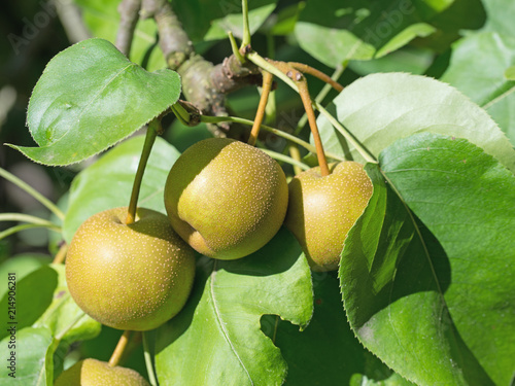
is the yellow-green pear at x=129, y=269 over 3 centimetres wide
yes
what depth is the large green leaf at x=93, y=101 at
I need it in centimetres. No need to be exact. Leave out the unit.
38
